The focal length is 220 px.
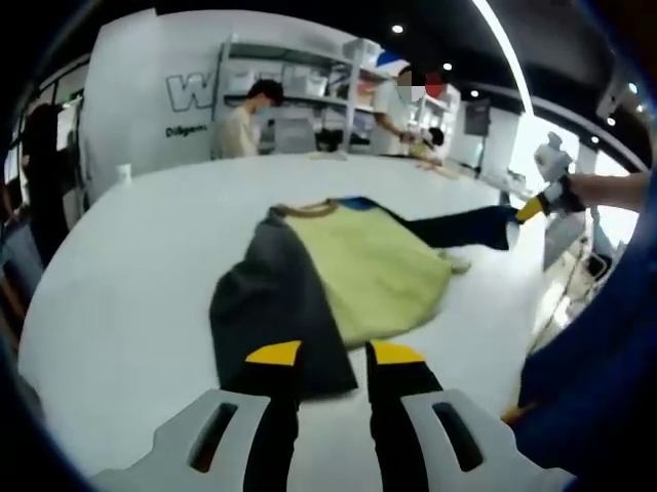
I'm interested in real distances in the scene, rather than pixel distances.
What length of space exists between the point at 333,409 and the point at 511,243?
0.619 m

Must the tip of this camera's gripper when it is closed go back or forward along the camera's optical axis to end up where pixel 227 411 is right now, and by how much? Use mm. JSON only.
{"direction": "back", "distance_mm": 73}

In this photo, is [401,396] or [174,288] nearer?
[401,396]

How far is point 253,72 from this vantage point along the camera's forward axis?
1.527 metres

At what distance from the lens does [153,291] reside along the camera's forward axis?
0.200 meters

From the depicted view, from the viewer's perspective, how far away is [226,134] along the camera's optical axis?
1063 mm

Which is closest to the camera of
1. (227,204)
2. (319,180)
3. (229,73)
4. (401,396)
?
(401,396)

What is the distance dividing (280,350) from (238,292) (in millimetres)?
134

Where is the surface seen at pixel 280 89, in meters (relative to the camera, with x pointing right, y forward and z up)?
(-0.359, 1.161, 1.061)

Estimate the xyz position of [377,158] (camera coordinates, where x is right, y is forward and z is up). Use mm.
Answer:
(296, 1386, 606)

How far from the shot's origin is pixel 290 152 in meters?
2.107

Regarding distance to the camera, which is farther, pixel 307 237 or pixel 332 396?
pixel 307 237

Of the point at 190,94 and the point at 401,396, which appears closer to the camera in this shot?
the point at 401,396

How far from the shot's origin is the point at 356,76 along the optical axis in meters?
2.005

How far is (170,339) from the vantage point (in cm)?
15.6

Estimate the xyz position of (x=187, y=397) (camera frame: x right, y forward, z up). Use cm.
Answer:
(-12.0, 11.5, -12.3)

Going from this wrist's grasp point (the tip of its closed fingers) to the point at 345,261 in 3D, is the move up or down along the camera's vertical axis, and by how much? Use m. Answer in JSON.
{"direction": "up", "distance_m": 0.031}

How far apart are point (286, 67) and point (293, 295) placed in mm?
3087

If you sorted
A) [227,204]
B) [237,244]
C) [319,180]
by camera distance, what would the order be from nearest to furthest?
[237,244] < [227,204] < [319,180]

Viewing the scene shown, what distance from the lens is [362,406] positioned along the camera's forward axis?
14.0 cm

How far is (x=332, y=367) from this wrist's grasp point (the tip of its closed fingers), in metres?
0.057

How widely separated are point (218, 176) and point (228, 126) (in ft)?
2.177

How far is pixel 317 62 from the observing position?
2.018 m

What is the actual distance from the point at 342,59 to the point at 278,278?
274.5 cm

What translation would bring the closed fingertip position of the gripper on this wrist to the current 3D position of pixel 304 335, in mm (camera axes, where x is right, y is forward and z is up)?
(-23, 54, -27)

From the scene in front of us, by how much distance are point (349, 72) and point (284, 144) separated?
1.450 m

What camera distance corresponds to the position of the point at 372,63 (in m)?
2.064
